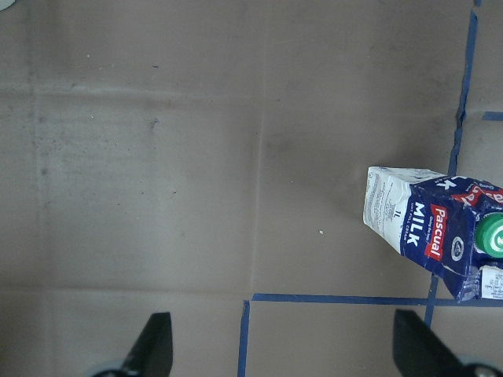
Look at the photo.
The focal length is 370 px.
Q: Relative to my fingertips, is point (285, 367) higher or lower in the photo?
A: lower
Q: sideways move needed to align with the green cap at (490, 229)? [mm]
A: right by 152 millimeters
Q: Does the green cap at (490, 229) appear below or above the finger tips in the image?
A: above
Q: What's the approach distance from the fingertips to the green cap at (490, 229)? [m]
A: ~0.096 meters
